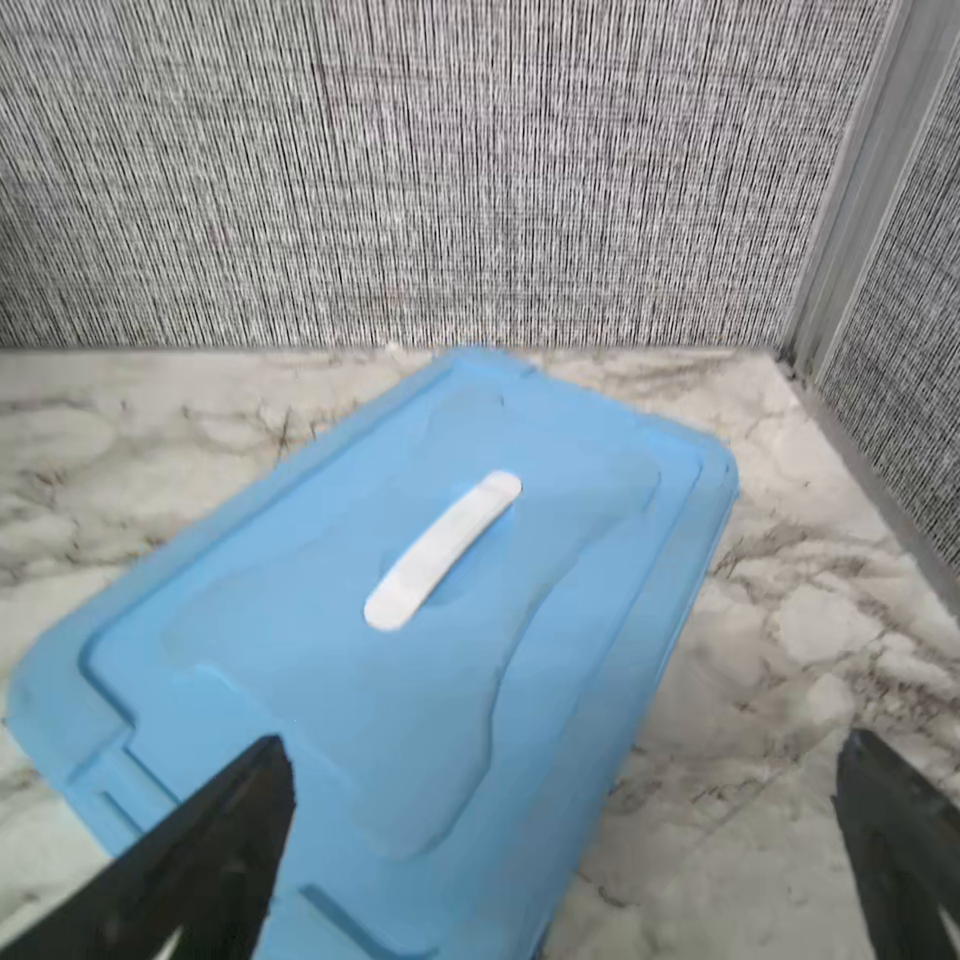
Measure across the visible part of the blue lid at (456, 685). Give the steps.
Physical size ≈ 24.1 cm
Edge pixels: (158, 551), (622, 760)
Size in the image = √((622 - 158)² + (760 - 551)²) = 509 px
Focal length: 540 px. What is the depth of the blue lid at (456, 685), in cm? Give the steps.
Distance from the camera = focal length · physical size / size in the image = 540 · 24.1 / 509 = 25.6 cm
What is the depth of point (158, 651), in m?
0.233
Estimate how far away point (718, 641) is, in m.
0.269
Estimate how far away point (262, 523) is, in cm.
29.0
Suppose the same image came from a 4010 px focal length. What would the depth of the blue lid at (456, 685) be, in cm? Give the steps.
Distance from the camera = focal length · physical size / size in the image = 4010 · 24.1 / 509 = 189.9 cm
